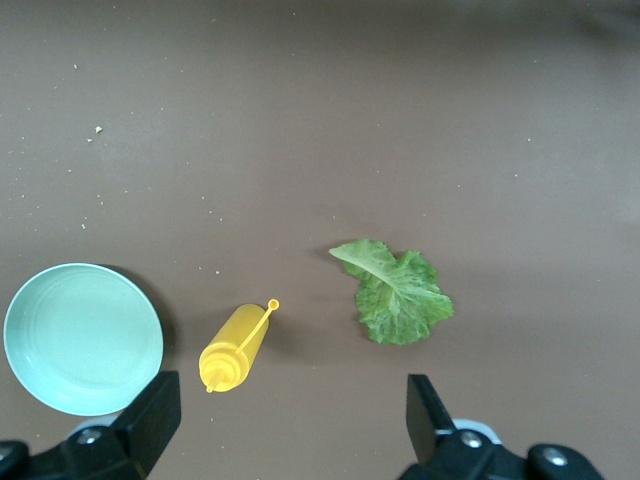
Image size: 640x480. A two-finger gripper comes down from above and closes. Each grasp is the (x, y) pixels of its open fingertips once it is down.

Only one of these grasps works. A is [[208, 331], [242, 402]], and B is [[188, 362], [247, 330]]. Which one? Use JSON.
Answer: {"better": "A", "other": "slips"}

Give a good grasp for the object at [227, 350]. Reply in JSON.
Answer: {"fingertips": [[216, 328], [245, 401]]}

